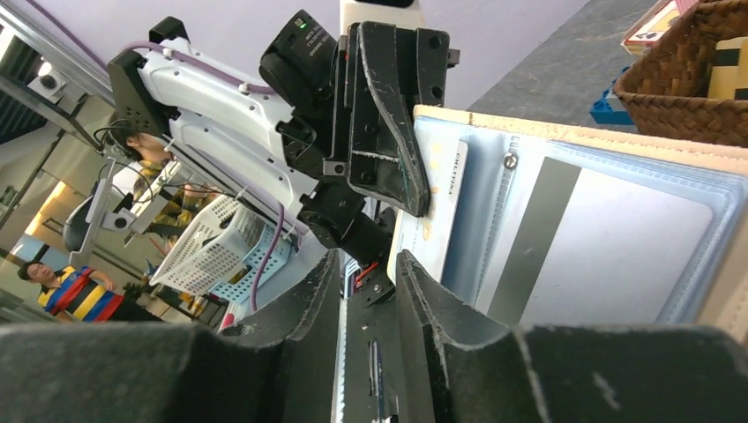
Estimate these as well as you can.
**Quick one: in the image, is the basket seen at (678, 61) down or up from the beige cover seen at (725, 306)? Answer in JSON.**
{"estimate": "up"}

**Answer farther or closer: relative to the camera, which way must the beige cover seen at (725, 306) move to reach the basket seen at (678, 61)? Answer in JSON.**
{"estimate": "farther"}

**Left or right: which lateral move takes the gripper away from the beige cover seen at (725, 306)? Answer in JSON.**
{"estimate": "left"}

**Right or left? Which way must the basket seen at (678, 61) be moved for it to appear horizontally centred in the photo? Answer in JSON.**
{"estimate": "left"}

